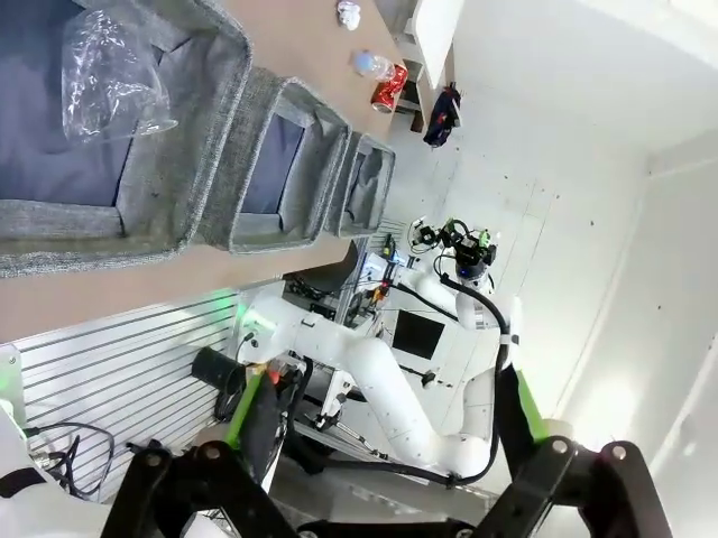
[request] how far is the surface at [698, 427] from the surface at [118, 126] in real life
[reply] 2.48 metres
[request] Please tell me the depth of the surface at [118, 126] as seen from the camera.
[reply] 0.31 metres
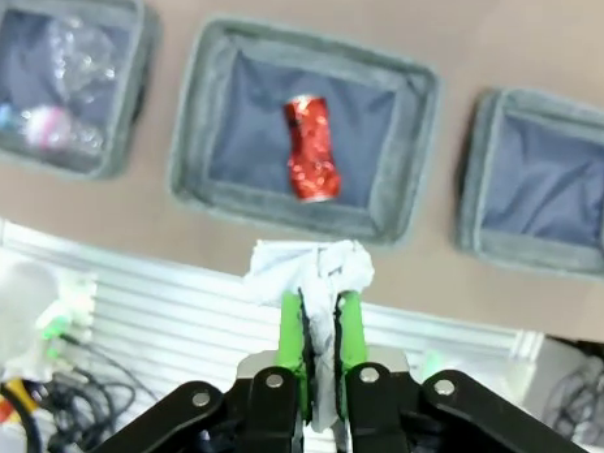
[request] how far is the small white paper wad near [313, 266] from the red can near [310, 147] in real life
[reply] 0.41 metres
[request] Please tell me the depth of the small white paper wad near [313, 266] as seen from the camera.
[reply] 0.15 metres
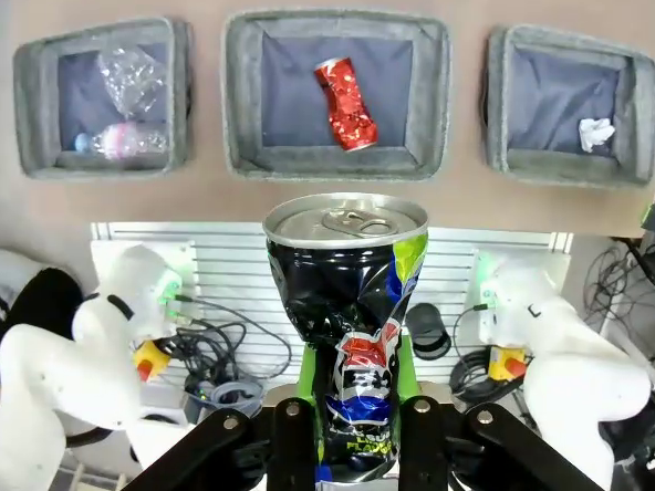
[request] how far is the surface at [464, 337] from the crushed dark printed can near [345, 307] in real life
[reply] 0.84 metres
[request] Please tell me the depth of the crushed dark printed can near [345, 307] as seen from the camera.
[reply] 0.11 metres
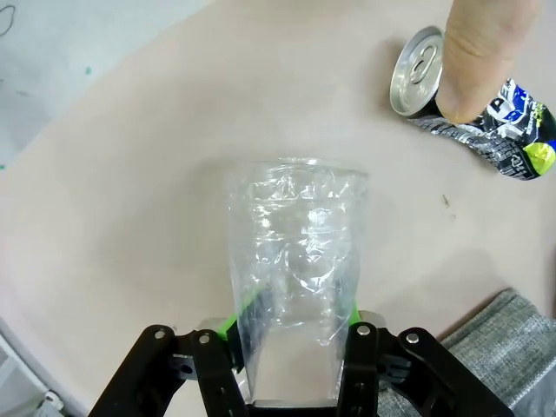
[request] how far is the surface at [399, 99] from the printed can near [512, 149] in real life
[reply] 0.08 metres
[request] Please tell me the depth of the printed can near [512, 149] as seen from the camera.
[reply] 0.15 metres
